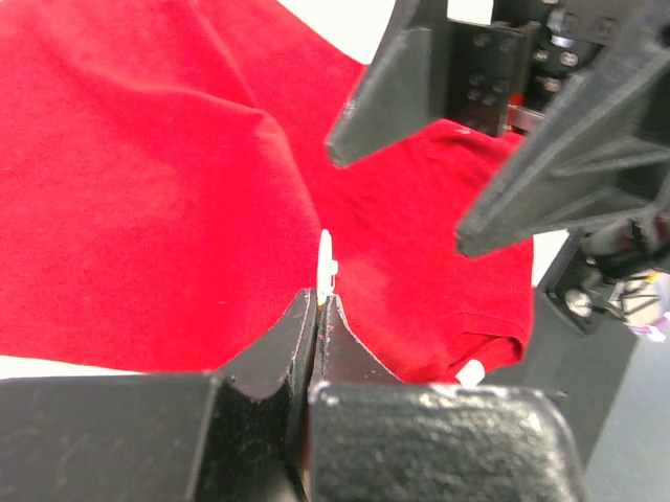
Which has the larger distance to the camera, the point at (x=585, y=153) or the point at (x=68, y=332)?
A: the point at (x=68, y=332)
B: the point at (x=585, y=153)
A: the point at (x=68, y=332)

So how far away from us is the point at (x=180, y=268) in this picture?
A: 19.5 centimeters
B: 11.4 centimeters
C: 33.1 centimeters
C: 33.1 centimeters

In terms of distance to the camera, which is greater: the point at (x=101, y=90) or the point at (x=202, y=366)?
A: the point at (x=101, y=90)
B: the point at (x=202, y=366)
A: the point at (x=101, y=90)

